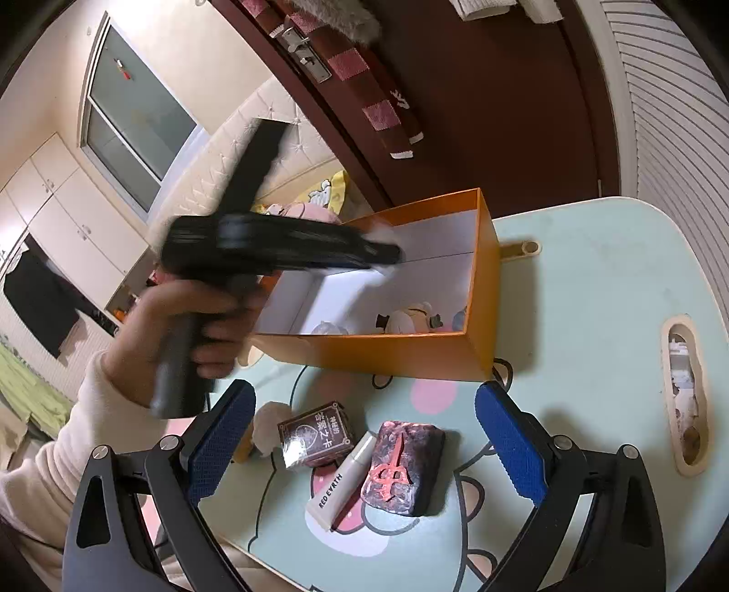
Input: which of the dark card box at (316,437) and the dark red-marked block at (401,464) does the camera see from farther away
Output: the dark card box
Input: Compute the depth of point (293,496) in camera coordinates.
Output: 19.1cm
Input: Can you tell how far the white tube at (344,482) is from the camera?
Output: 16.2cm
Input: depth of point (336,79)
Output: 56.7cm
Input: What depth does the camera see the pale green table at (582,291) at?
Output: 16.2cm
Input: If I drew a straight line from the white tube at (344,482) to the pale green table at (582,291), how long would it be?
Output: 22.0cm
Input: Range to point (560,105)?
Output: 41.3cm
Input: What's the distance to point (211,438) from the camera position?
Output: 7.4cm
